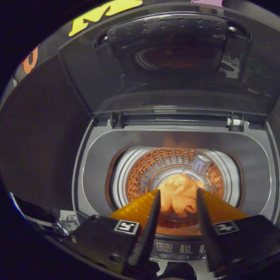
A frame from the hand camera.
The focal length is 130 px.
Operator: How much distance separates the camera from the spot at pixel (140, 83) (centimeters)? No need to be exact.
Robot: 16
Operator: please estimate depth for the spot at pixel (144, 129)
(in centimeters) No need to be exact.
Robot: 20
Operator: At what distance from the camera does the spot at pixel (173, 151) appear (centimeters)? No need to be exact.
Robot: 23
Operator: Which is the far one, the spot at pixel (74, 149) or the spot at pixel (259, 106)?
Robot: spot at pixel (74, 149)
